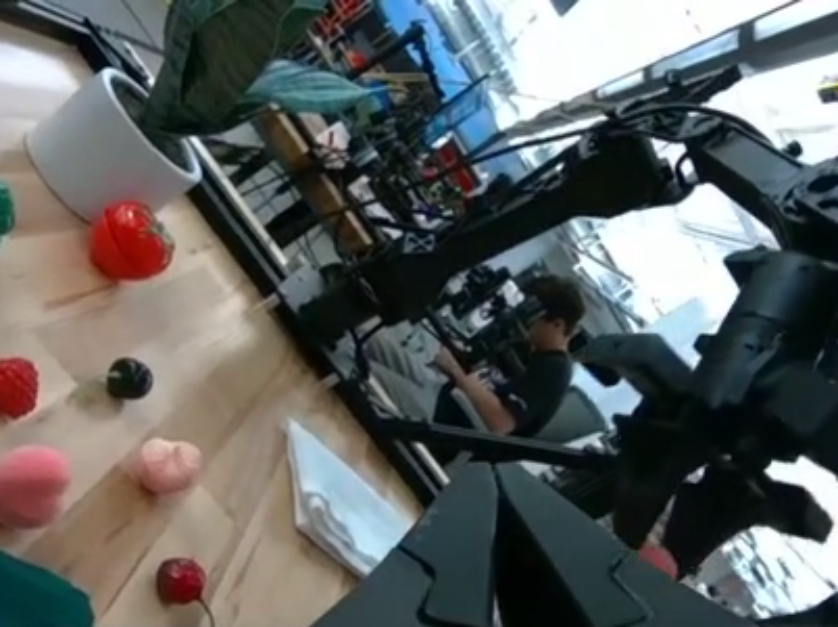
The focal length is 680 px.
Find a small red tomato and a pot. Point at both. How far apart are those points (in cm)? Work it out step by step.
Small red tomato: pixel (130, 238), depth ~ 45.0 cm
Pot: pixel (101, 165), depth ~ 46.3 cm
Gap across the image ~ 5.9 cm
Depth gap = 46.3 - 45.0 = 1.3 cm
Total distance = sqrt(gap across the image**2 + depth gap**2) = sqrt(5.9**2 + 1.3**2) = 6.0 cm
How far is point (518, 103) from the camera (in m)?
4.28
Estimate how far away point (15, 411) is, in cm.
30.8
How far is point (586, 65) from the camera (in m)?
4.05
